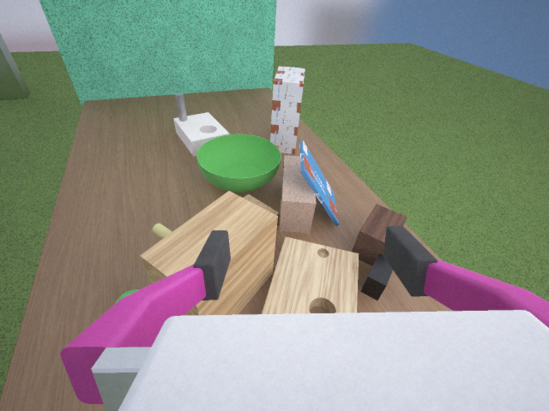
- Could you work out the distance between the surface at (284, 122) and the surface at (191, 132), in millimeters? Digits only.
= 205
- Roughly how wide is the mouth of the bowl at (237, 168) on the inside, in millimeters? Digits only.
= 152
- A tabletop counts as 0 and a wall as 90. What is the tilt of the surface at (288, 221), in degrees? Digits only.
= 90
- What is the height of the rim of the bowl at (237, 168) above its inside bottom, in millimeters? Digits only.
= 53
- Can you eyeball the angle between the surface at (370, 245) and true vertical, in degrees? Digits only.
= 0
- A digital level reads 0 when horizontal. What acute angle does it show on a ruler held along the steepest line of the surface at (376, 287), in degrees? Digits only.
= 90
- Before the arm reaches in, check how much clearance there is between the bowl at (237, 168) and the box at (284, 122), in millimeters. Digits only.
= 45
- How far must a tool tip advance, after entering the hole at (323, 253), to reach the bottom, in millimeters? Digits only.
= 9
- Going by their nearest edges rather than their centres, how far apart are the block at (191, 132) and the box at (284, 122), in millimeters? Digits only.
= 92
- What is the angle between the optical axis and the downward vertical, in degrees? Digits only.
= 48
